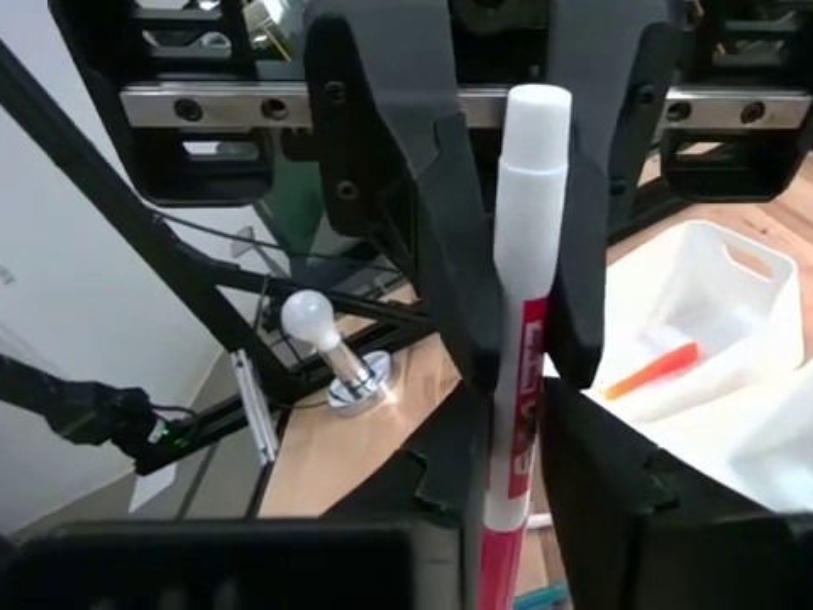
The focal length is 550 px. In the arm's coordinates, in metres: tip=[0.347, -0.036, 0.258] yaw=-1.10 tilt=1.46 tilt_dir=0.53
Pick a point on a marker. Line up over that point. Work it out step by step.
Marker: at (530, 188)
Where the gripper would land: (517, 397)
Error right in the image: about 0.021 m
Error up in the image: about -0.006 m (measured parallel to the ground, though from here the point appears above the landing spot)
Image right, in the arm's axes = (cos(yaw), sin(yaw)) = (cos(-1.10), sin(-1.10)) = (0.454, -0.891)
Image up, in the arm's axes = (-sin(yaw), cos(yaw)) = (0.891, 0.454)
Move = error right * image right + error up * image up = 0.021 * (0.454, -0.891) + (-0.006) * (0.891, 0.454) = (0.004, -0.021) m
Target = tip + move = (0.347, -0.036) + (0.004, -0.021) = (0.351, -0.057) m
Length of the move = sqrt(0.004^2 + (-0.021)^2) = 0.021 m
Lined up to begin with (within 0.02 m)? 0.021 >= 0.02, so no
